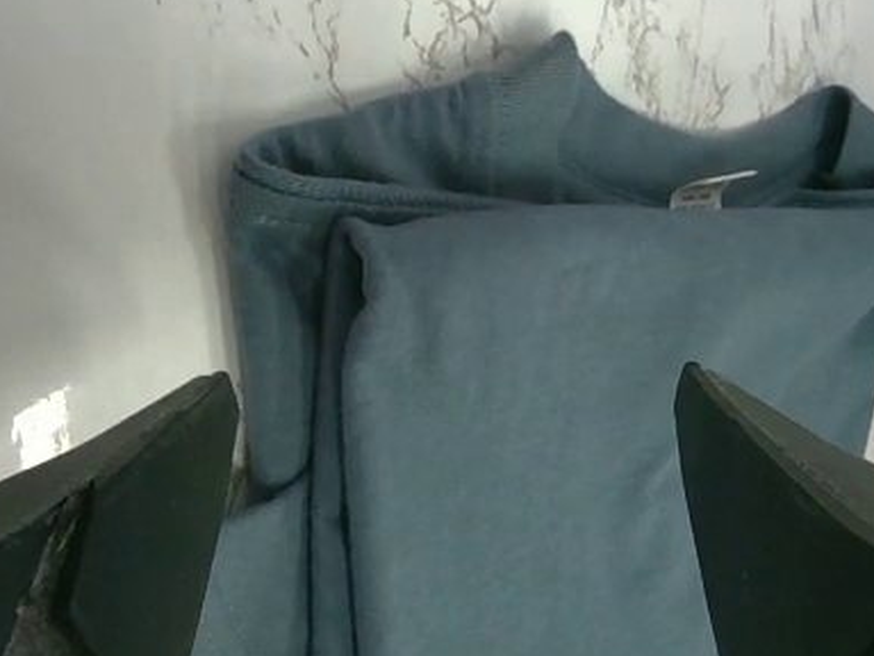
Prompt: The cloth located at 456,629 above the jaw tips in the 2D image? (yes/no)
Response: No

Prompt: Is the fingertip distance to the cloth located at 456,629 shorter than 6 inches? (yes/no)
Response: Yes

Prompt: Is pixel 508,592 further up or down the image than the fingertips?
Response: Down

